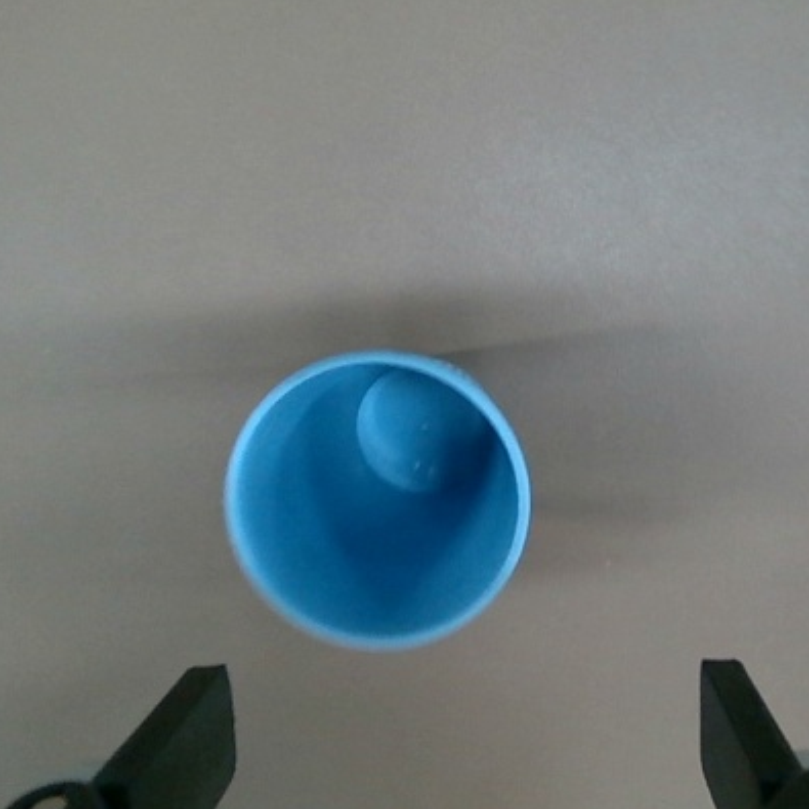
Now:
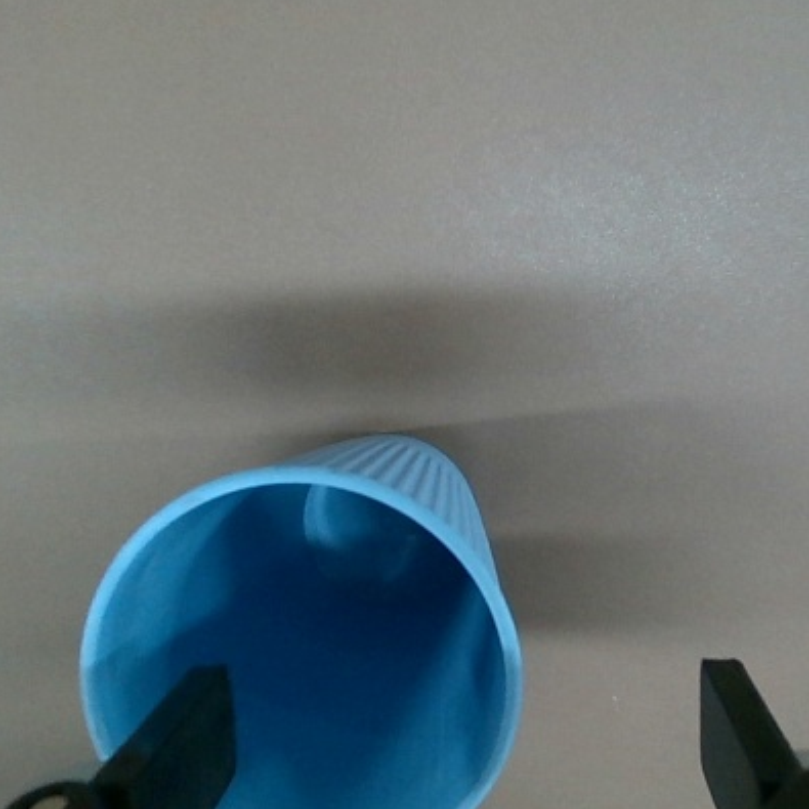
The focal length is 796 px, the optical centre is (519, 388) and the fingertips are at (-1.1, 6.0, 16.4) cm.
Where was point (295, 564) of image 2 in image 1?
[354, 466]
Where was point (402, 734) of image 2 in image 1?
[447, 566]
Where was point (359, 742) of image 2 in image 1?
[416, 572]
